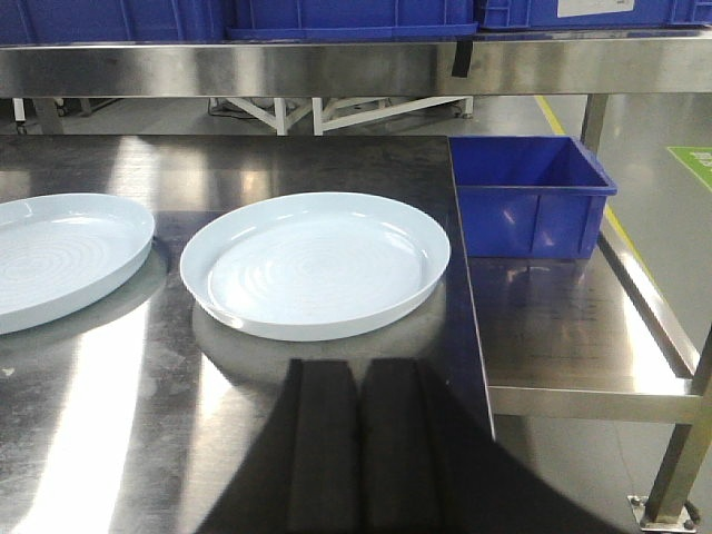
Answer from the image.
<question>Range to point <273, 382>? No need to be exact.</question>
<answer>Point <273, 382> is at a depth of 30 centimeters.</answer>
<question>Depth comparison between point <581, 460> and point <190, 438>: which is farther?</question>
<answer>In this photo, of point <581, 460> and point <190, 438>, the more distant one is point <581, 460>.</answer>
<question>Please determine whether the blue bin at <528, 189> is closer to the camera than point <559, 70>.</question>
<answer>No</answer>
<question>How far is point <95, 197> from where the picture was taken? No need to be exact.</question>
<answer>In this image, the depth of point <95, 197> is roughly 49 centimeters.</answer>
<question>Say how far the blue bin at <528, 189> is from point <574, 402>. No need to be exact.</question>
<answer>Measured point to point, the blue bin at <528, 189> and point <574, 402> are 44 centimeters apart.</answer>
<question>Verify: point <284, 145> has smaller depth from the camera than point <574, 402>.</question>
<answer>Yes</answer>
